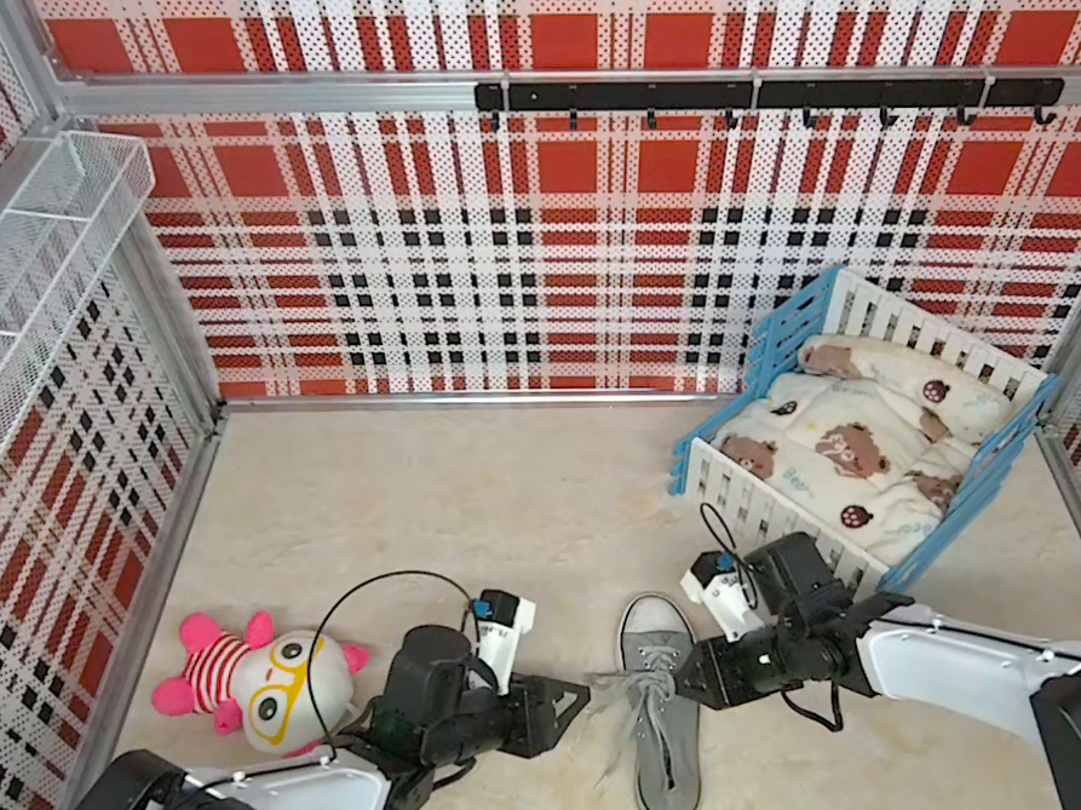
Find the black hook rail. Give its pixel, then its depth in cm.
(571, 95), 89.9 cm
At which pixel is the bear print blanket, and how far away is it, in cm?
(885, 448), 103.9 cm
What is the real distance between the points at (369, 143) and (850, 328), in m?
0.62
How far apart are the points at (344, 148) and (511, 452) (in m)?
0.42
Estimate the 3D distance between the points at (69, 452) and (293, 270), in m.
0.35
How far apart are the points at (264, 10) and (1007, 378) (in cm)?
86.9
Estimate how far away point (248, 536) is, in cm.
110.0
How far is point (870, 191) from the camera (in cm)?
104.0
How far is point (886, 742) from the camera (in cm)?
92.2
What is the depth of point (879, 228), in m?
1.08
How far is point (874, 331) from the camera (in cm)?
110.0
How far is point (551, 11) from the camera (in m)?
0.87
